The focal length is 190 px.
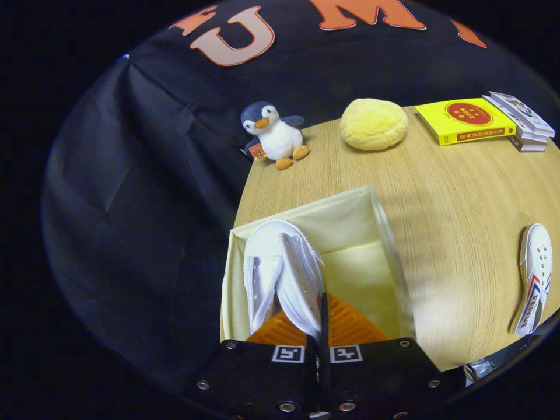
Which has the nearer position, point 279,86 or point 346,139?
point 346,139

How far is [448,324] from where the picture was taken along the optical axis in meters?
0.15

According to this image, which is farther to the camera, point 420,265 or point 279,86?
point 279,86

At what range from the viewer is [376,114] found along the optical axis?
0.31m

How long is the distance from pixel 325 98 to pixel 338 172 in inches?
14.23

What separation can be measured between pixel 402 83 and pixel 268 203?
602 millimetres

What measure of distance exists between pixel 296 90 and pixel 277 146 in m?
0.30

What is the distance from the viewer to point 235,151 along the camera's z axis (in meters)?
0.90

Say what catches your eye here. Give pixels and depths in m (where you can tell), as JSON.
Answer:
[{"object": "yellow book", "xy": [465, 120]}, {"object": "white canvas shoe", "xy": [282, 274], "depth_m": 0.124}, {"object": "plush penguin", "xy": [275, 135], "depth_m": 0.468}, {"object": "open storage box", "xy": [387, 245]}, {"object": "yellow cushion", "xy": [374, 123], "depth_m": 0.322}]

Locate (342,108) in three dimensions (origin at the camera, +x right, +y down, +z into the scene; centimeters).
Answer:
(19.7, -41.3, 56.0)

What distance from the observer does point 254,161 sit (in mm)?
642

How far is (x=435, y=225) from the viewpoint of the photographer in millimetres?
248

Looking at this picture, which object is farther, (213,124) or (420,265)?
(213,124)

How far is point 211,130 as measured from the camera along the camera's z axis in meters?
0.79

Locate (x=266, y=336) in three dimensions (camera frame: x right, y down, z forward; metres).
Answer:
(-0.011, 0.078, 0.083)

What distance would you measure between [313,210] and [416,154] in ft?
1.05

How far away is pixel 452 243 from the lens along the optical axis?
0.21 meters

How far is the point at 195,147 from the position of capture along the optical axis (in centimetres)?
77.2
